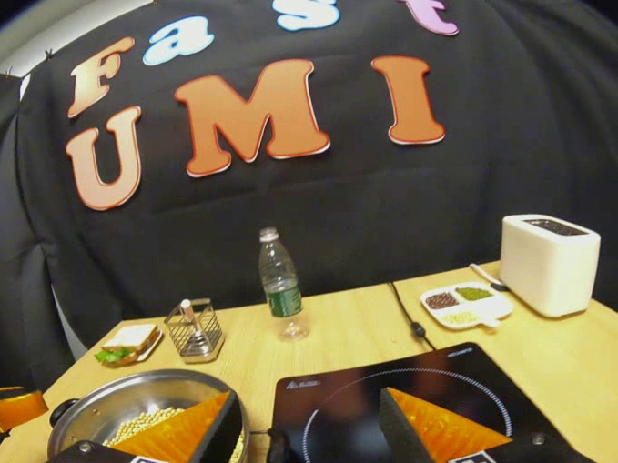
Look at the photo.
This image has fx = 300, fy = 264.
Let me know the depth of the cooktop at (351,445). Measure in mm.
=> 203 millimetres
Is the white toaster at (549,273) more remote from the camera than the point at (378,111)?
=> No
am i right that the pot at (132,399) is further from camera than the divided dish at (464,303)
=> No
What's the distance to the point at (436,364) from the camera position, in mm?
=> 302 millimetres
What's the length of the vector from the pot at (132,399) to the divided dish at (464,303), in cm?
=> 63.1 centimetres
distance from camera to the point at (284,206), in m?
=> 0.784 metres
